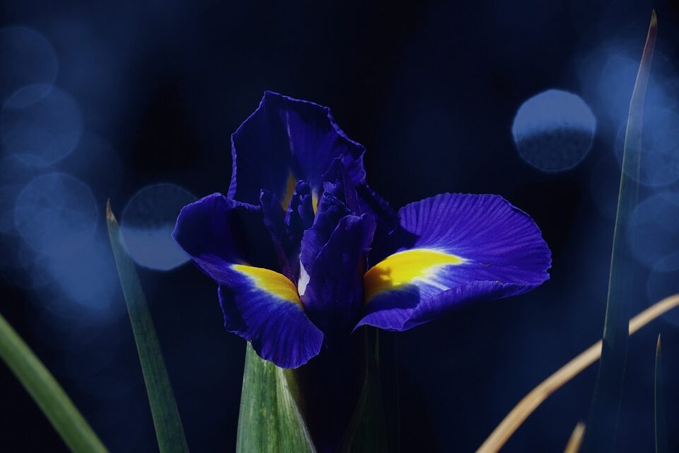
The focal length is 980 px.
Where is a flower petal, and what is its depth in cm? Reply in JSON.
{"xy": [455, 259], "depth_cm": 23.7}
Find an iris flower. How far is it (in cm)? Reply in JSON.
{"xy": [342, 242], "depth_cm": 21.9}
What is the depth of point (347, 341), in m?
0.228
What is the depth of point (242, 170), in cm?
23.8
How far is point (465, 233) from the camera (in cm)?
24.2
